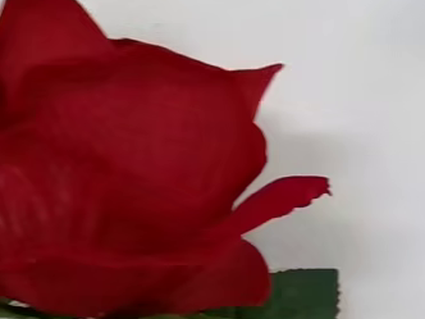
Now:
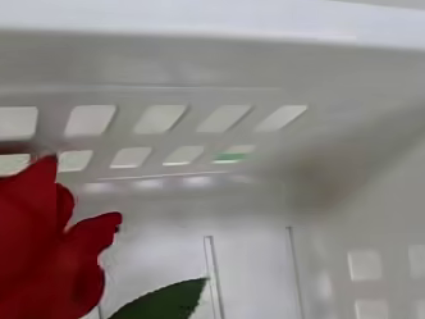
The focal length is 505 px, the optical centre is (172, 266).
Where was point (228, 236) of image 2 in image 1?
out of view
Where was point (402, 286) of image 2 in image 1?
out of view
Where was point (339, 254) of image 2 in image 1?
out of view
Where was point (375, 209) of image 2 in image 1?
out of view
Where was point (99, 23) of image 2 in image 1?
out of view
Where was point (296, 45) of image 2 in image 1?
out of view
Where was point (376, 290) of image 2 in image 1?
out of view
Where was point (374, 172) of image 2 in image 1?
out of view
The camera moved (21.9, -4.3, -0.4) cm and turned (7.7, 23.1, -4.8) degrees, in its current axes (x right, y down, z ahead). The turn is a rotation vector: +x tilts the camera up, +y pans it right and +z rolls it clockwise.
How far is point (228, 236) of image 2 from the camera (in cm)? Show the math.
Same point in image 1: out of view, so can't triangulate
Estimated depth ≈ 25.7 cm
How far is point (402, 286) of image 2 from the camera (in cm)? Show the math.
Same point in image 1: out of view, so can't triangulate
Estimated depth ≈ 24.3 cm
